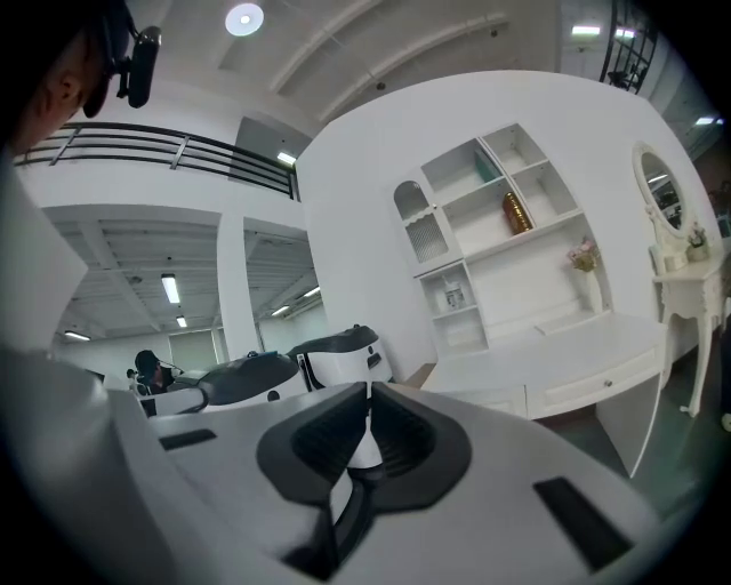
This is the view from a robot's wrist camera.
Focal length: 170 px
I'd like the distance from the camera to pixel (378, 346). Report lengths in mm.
~1158 mm.

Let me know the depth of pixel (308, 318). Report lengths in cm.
~519.0 cm.

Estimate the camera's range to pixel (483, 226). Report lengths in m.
~0.918 m.

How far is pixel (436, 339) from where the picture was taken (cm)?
~91.8 cm.

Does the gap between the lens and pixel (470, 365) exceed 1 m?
No.

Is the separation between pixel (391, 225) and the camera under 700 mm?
No.

